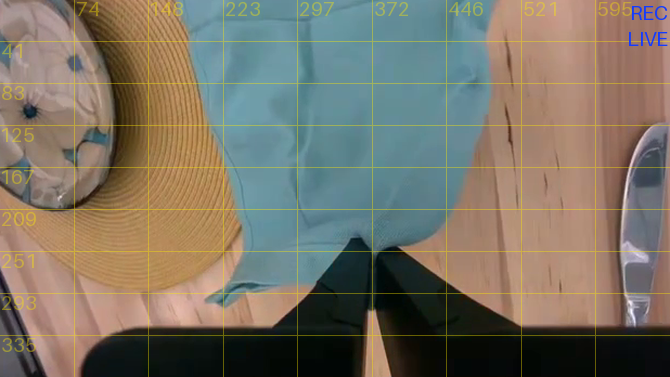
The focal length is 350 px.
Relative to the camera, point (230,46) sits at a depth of 247 millimeters.
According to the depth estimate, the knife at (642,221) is 204 millimeters from the camera.
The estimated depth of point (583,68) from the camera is 198 millimeters.
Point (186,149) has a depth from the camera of 296 millimeters.
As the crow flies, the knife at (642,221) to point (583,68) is 96 millimeters.
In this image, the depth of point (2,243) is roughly 417 millimeters.
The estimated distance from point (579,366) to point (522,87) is 211 millimeters.
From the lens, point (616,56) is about 192 millimeters away.
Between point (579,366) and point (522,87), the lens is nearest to point (579,366).
